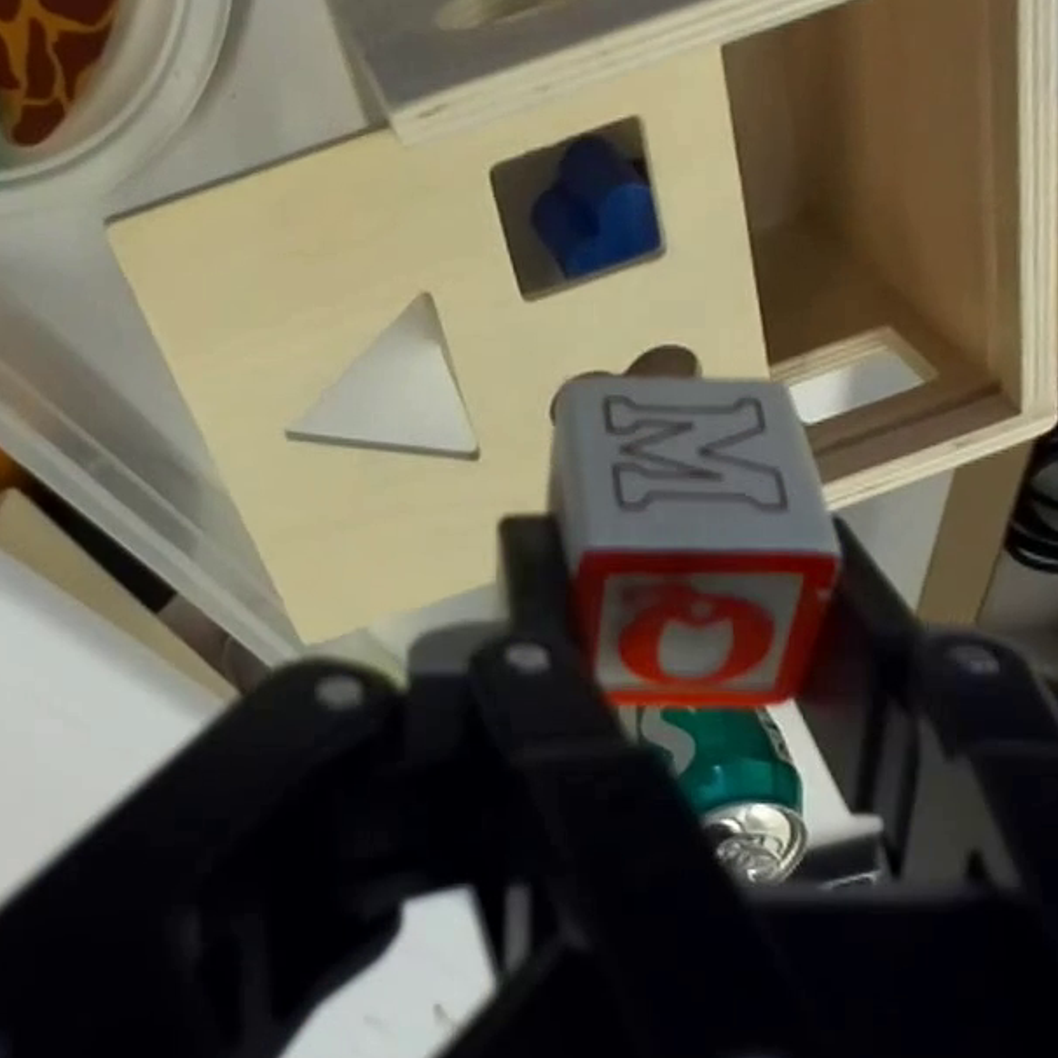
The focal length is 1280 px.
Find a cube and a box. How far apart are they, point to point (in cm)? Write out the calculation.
Cube: at (699, 461), depth ≈ 16.0 cm
Box: at (236, 297), depth ≈ 27.2 cm
Gap across the image ≈ 8.3 cm
Depth gap = 27.2 - 16.0 = 11.2 cm
Distance = sqrt(gap across the image^2 + depth gap^2) = sqrt(8.3^2 + 11.2^2) = 13.9 cm
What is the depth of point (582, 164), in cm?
38.2
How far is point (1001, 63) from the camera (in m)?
0.28
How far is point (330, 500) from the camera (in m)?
0.31
